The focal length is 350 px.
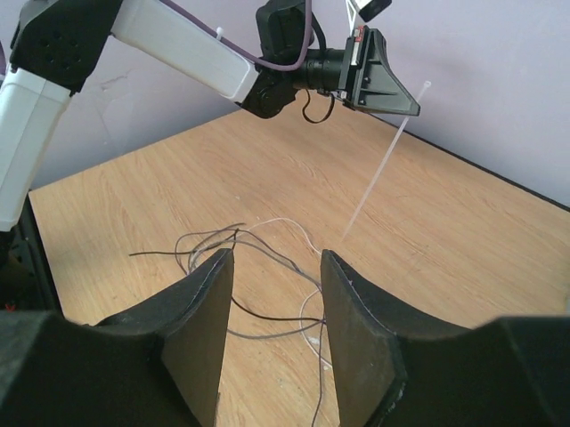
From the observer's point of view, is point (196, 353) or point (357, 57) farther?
point (357, 57)

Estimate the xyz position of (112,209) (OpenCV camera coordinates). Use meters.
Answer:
(-0.317, -0.011, 0.633)

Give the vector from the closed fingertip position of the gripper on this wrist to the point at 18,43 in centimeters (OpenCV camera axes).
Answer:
(-24.1, -17.7, 16.9)

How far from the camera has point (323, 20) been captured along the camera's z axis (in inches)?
33.76

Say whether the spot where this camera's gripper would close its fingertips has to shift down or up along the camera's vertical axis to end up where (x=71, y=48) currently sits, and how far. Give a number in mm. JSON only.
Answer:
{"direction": "up", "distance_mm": 182}

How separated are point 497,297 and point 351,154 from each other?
1.224 feet

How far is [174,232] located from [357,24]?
0.414 m

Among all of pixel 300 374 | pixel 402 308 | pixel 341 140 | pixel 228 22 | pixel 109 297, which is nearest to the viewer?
pixel 402 308

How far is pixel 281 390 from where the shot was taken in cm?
38.7

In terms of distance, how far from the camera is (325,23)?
0.856 meters

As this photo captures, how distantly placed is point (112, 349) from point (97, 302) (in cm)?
51.0

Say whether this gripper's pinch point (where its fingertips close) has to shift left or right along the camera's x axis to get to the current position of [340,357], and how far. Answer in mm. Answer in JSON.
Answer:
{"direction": "right", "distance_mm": 21}

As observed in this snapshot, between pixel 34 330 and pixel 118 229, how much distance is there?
61.2 cm

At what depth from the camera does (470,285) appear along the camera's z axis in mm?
466

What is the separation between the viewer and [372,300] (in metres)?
0.089

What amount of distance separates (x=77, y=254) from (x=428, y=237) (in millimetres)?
553

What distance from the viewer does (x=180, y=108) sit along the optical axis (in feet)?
2.790

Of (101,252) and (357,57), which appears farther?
(101,252)

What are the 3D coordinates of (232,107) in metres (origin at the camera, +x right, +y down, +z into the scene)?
(-0.149, -0.293, 0.943)

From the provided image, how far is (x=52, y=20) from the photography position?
1.049 ft

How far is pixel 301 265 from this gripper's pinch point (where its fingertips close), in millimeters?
368

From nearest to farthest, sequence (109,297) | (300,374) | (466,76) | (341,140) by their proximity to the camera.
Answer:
1. (300,374)
2. (109,297)
3. (466,76)
4. (341,140)

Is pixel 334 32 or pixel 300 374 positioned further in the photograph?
pixel 334 32

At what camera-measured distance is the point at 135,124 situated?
0.804 metres

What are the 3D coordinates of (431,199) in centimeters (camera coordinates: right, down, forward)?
(24.5, -2.7, 59.3)

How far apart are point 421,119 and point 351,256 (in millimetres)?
405

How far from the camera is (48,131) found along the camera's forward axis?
0.378 metres
